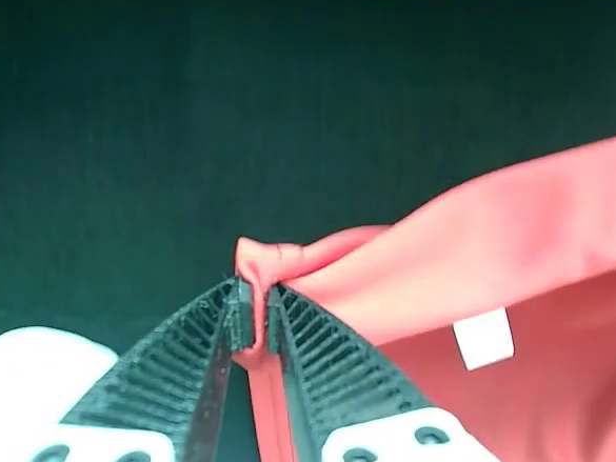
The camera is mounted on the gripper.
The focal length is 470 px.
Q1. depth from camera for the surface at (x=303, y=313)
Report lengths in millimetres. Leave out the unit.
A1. 118

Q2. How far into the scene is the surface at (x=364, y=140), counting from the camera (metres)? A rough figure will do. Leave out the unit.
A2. 0.31

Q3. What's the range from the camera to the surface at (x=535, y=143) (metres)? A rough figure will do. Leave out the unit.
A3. 0.29

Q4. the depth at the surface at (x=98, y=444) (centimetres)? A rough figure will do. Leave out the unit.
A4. 7

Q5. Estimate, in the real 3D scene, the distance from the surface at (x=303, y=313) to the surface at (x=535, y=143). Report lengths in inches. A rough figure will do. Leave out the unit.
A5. 9

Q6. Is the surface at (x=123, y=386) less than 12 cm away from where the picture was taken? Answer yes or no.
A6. yes

